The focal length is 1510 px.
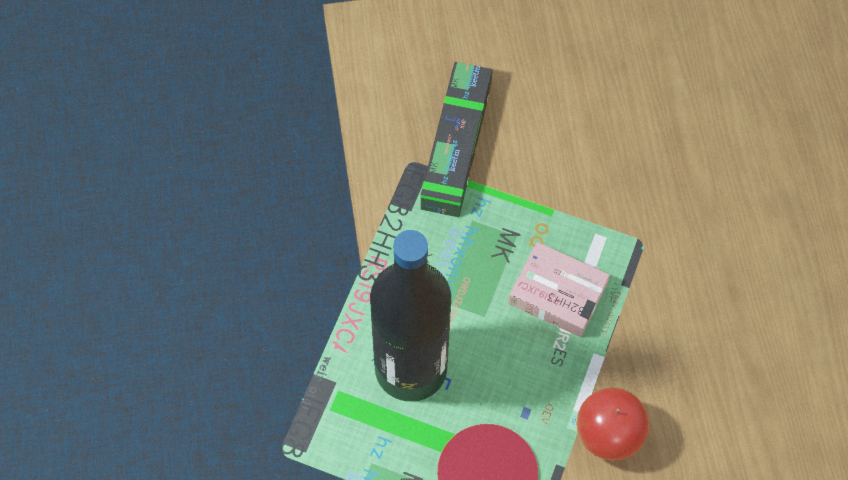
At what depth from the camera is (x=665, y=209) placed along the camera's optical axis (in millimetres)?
1649

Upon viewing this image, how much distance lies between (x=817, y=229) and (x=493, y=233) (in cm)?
35.3

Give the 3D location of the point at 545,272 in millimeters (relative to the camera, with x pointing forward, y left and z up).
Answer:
(1587, -128, -34)

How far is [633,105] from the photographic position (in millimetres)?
1704

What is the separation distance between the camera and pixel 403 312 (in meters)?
1.36

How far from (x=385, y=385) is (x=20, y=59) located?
1.21 metres

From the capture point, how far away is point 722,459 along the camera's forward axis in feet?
5.02

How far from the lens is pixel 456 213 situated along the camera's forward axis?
5.360 ft

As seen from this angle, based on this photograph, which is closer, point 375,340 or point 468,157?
point 375,340

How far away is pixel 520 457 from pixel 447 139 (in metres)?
0.36

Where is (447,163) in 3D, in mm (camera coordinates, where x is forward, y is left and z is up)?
(1628, -25, 83)

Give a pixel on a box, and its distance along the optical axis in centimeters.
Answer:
[456, 140], 164.1 centimeters

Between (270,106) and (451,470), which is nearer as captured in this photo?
(451,470)

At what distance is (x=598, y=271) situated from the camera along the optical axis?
5.210 ft

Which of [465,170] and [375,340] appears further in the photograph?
[465,170]

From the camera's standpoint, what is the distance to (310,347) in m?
2.27

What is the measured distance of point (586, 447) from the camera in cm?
150.1

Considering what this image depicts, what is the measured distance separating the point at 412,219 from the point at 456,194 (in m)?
0.06
